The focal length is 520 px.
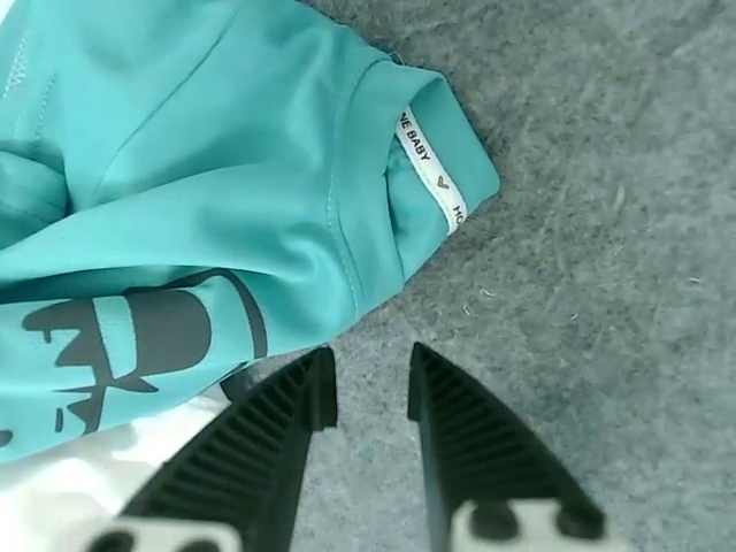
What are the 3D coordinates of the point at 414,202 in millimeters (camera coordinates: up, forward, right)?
(27, 186, 17)

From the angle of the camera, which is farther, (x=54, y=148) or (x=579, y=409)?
(x=579, y=409)

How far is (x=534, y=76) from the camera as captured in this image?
0.19 meters

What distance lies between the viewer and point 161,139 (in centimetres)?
18.0

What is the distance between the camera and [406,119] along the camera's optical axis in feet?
0.59

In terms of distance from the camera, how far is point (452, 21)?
19.0cm

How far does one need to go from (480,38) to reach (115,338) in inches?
6.44

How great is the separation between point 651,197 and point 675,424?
0.341ft

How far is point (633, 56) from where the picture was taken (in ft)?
0.63

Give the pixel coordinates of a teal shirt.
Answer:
[217,171]

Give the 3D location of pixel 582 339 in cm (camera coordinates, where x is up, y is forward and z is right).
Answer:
(-2.6, 22.2, 9.2)

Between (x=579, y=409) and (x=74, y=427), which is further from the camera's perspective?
(x=579, y=409)

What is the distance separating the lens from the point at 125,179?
18.3 cm

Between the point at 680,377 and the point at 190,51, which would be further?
the point at 680,377

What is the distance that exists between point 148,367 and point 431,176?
0.11 metres

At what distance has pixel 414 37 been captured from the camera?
19.2cm

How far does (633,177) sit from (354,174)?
111 millimetres

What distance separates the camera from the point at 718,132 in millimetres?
197
